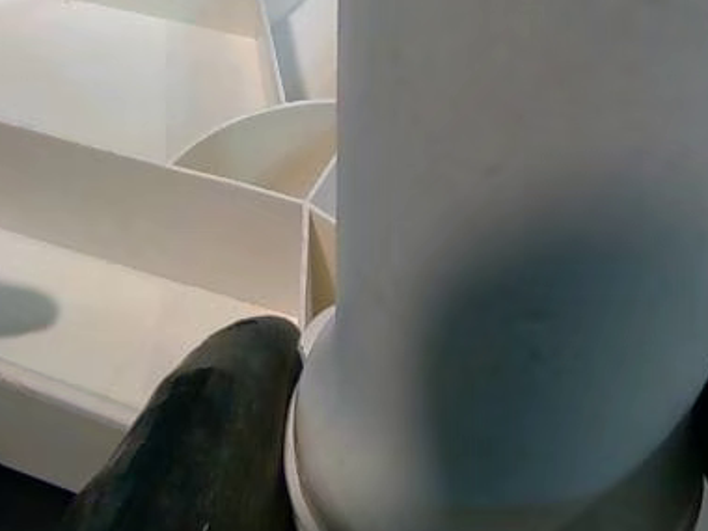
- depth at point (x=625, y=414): 6 centimetres
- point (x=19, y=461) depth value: 15 centimetres
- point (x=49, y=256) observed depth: 20 centimetres
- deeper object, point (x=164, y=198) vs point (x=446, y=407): point (x=164, y=198)
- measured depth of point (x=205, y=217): 18 centimetres
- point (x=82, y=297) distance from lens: 19 centimetres
